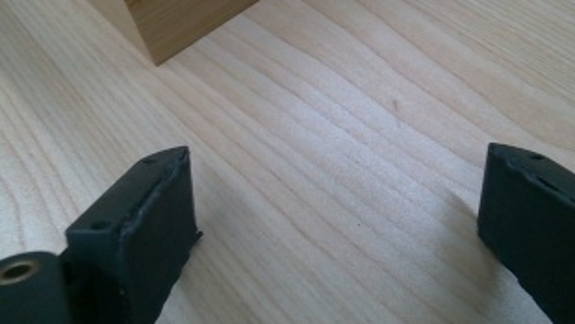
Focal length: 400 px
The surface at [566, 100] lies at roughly 0.118 metres from the camera.
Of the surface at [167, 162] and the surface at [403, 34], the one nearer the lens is the surface at [167, 162].
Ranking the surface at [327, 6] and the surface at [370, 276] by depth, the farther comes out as the surface at [327, 6].
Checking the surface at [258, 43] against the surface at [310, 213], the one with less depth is the surface at [310, 213].
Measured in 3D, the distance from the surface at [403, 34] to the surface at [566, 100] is 0.054 metres.
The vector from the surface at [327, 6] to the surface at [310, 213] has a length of 0.077 metres.
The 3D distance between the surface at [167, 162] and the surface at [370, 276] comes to 0.054 metres.
